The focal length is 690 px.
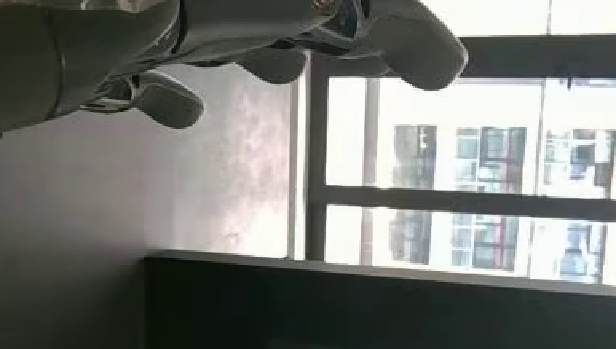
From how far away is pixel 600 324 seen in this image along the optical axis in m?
0.38

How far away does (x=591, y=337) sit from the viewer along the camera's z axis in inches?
14.97

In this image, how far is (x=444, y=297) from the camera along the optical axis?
405 millimetres

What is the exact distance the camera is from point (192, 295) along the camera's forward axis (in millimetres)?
453

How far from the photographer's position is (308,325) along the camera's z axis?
0.43 metres
